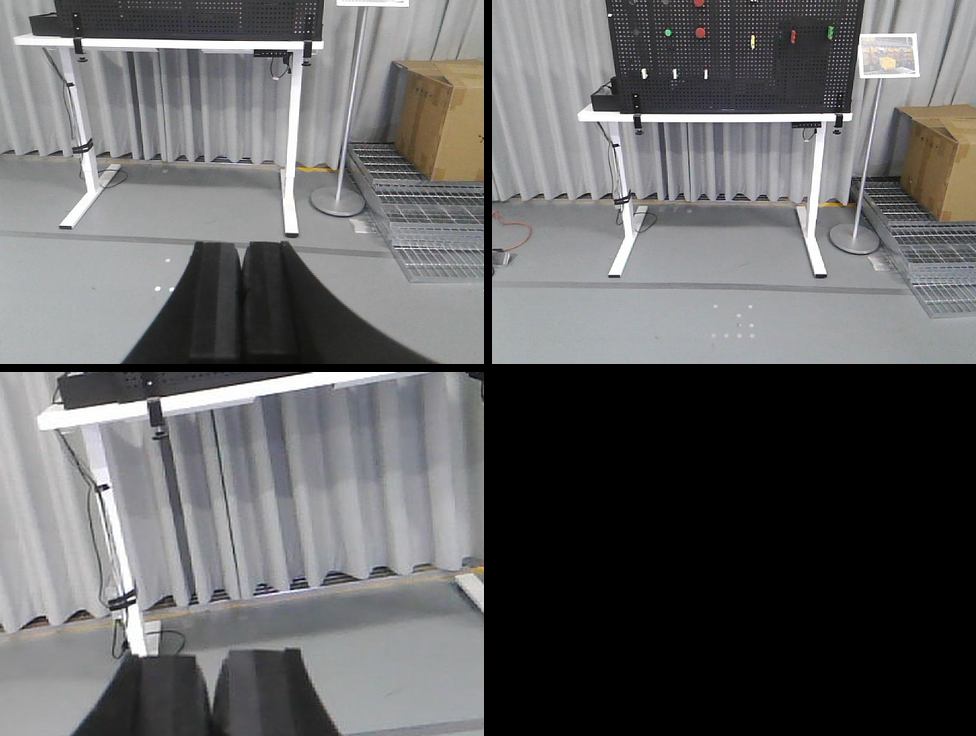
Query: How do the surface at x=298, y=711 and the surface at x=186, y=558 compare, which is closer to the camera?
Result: the surface at x=298, y=711
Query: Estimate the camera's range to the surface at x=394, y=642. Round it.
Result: 7 ft
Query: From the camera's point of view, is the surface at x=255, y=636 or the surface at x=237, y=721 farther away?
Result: the surface at x=255, y=636
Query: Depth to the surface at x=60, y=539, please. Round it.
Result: 8 ft
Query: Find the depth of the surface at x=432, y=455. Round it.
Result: 7 ft
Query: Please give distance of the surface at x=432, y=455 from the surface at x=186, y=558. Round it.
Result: 3 ft
